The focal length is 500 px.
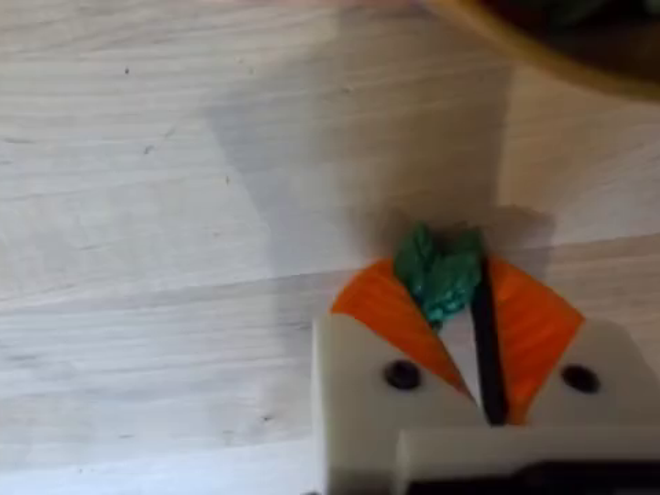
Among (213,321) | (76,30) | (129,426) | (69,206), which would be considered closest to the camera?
(76,30)

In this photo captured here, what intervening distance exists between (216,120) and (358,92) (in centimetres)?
5.0

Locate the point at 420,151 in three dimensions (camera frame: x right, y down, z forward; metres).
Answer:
(0.032, -0.034, 0.182)

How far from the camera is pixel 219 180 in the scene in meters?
0.18

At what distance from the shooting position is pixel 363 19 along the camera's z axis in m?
0.16

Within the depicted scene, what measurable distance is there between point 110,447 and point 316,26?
0.21m

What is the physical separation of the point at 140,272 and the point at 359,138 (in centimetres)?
10.0

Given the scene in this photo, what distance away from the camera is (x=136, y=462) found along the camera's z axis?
0.798 ft

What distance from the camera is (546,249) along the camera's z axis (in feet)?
0.67

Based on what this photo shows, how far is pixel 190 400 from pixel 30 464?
0.09 metres

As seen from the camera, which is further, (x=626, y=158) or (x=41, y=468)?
(x=41, y=468)

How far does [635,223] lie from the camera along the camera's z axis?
20.0 centimetres

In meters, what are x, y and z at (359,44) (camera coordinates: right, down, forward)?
(0.010, -0.066, 0.164)

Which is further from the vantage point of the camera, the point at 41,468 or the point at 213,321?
the point at 41,468

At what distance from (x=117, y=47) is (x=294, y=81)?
0.06 meters

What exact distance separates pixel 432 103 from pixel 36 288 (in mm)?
168

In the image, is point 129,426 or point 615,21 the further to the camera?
point 129,426

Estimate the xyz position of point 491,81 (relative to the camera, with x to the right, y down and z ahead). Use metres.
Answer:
(0.055, -0.056, 0.172)

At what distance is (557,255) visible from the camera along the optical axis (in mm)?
204

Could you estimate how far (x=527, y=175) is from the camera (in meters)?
0.19

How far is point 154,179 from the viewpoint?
0.18 meters

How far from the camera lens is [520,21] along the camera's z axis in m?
0.16

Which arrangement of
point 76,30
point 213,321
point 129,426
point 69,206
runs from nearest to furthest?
point 76,30
point 69,206
point 213,321
point 129,426
